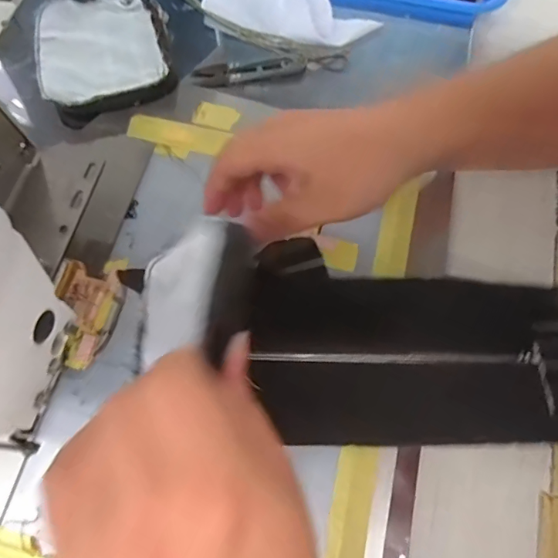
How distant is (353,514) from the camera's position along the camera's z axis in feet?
0.992

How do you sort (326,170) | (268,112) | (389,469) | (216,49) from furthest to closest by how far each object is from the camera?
1. (216,49)
2. (268,112)
3. (389,469)
4. (326,170)

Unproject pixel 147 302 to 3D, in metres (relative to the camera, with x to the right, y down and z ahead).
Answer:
(-0.085, 0.015, 0.301)

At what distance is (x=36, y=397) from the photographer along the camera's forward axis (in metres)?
0.244

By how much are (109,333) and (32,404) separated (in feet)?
0.355

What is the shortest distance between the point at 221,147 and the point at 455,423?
282 mm

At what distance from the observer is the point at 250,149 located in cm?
29.3

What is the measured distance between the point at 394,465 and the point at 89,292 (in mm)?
238

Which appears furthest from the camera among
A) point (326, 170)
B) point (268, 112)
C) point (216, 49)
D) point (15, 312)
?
point (216, 49)

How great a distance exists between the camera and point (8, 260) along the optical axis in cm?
19.4

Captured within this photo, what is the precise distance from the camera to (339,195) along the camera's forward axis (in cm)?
28.4

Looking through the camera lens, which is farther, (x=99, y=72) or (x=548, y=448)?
(x=99, y=72)

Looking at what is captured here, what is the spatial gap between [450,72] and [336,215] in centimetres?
23.9

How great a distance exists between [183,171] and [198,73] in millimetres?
105

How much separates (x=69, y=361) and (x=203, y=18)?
352mm

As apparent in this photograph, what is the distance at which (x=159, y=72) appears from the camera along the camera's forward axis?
402 mm

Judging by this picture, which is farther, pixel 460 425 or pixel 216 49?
pixel 216 49

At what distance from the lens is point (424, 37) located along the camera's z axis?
434mm

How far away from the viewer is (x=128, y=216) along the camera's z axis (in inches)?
14.94

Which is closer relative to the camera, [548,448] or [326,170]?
[326,170]

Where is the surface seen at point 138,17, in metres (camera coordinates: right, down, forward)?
(-0.134, -0.250, 0.427)

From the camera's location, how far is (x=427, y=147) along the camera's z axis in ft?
0.948

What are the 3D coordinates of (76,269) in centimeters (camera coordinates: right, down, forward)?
(-14.4, -0.7, 32.9)
